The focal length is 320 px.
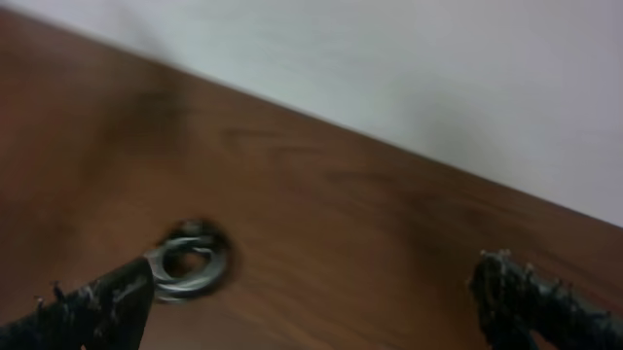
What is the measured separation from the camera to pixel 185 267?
431mm

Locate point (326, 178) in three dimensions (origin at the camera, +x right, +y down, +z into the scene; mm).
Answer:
(29, 8, 515)

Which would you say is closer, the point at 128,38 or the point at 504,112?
the point at 504,112

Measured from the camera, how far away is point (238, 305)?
0.41 metres

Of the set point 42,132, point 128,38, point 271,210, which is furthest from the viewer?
point 128,38

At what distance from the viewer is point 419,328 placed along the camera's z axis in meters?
0.40

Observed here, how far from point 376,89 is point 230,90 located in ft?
0.95

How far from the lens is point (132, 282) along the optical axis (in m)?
0.08

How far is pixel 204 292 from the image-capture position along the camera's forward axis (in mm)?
416

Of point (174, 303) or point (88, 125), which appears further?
point (88, 125)

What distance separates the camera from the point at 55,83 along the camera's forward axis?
61.4 centimetres

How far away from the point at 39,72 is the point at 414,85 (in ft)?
2.35

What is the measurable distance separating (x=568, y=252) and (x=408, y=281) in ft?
0.81

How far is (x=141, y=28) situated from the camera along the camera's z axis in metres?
0.60

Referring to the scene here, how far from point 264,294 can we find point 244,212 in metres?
0.12

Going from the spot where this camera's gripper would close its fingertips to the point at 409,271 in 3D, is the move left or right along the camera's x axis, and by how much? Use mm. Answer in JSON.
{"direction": "right", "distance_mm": 140}

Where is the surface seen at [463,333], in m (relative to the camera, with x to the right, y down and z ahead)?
(0.198, 0.205, 0.399)

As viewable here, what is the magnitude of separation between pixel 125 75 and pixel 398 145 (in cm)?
55.1

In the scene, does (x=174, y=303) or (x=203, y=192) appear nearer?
(x=174, y=303)

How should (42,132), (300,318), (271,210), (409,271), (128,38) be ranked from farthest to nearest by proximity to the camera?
(128,38) → (42,132) → (271,210) → (409,271) → (300,318)

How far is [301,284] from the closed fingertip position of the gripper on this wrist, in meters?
0.35

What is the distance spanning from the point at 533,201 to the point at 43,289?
0.73m

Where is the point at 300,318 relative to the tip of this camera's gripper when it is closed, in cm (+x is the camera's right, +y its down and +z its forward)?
(-1.1, 15.2, 31.1)

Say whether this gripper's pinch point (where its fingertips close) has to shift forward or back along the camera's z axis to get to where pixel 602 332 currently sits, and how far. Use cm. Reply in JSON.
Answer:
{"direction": "back", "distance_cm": 3.9}

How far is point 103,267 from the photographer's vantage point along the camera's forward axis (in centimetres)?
43.2

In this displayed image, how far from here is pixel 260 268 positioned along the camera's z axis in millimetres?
437

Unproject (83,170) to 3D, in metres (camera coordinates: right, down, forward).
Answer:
(-0.369, -0.005, 0.512)
